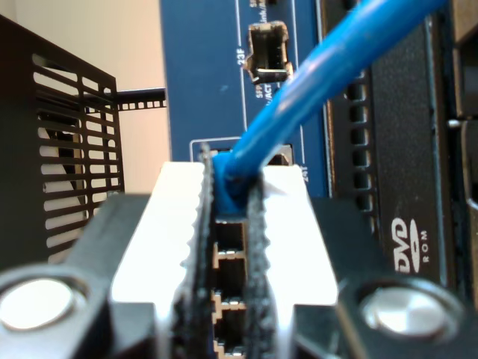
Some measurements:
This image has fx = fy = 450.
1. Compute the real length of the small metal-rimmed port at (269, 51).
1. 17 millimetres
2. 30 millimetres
1. 17 millimetres
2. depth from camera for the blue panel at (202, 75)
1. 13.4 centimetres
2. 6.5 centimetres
1. 13.4 centimetres
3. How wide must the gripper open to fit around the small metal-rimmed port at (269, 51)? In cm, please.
1.2 centimetres
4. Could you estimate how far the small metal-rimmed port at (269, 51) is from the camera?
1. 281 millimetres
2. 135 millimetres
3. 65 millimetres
2. 135 millimetres
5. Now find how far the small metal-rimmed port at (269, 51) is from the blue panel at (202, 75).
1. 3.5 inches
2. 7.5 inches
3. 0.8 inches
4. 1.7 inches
3. 0.8 inches
